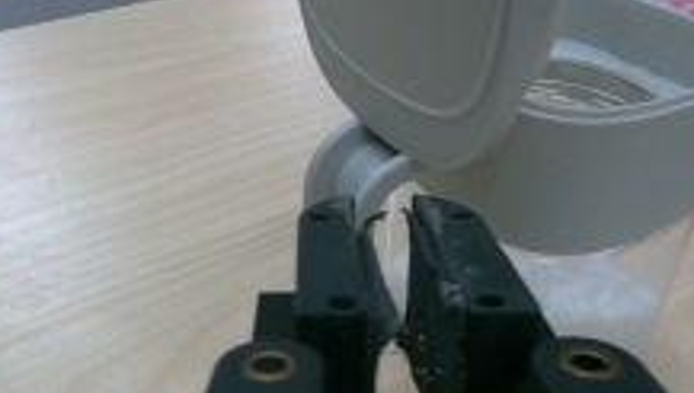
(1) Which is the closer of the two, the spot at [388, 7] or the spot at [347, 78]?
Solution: spot at [388, 7]
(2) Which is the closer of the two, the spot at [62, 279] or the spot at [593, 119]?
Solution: spot at [593, 119]
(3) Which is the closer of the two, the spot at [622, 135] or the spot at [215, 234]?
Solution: spot at [622, 135]
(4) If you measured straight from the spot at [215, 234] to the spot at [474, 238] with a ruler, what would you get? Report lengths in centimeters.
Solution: 19.7
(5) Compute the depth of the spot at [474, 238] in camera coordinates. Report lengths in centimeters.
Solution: 9.6
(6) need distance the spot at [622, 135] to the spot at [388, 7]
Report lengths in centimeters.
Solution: 5.5
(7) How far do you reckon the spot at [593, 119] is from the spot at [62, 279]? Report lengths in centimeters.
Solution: 20.1
